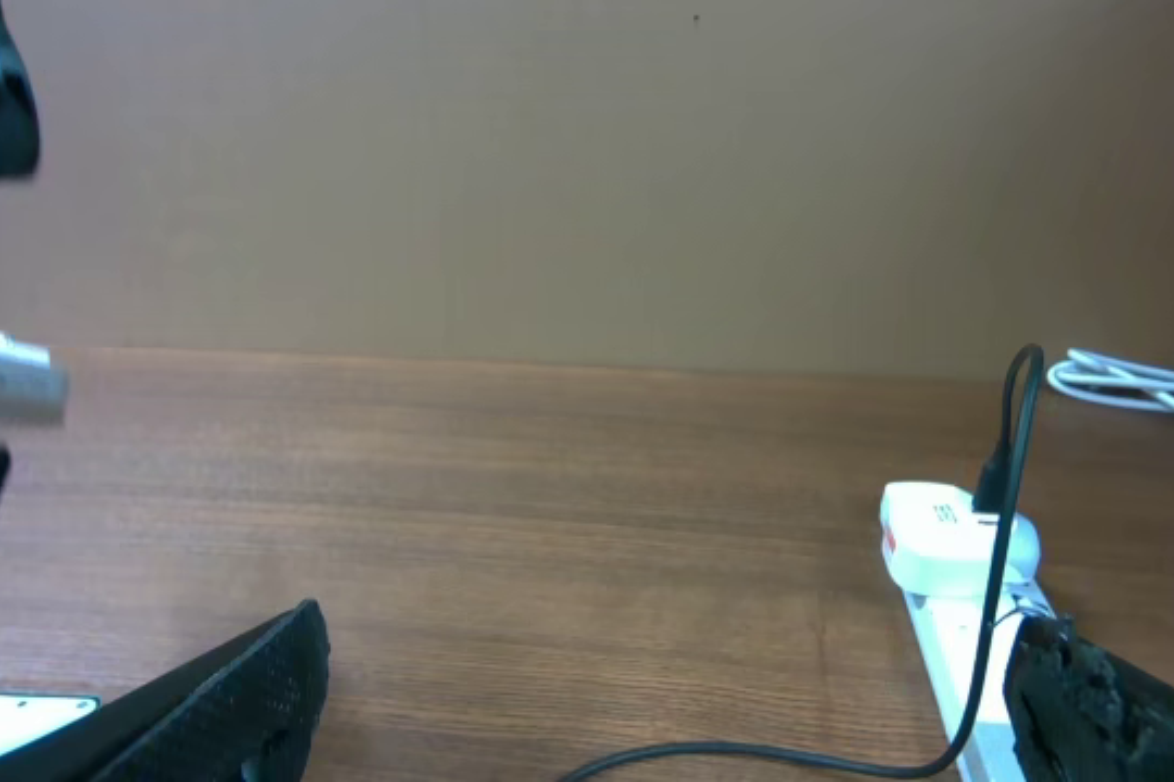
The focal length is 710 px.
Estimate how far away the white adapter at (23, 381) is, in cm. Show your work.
Real size ≈ 3.0 cm
Edge pixels: (23, 344), (23, 420)
Size in pixels = 420 - 344 = 76 px
Depth = focal length · real size / size in pixels = 710 · 3.0 / 76 = 28.0 cm
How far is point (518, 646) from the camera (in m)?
0.339
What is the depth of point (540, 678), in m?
0.322
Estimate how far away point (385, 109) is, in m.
0.559
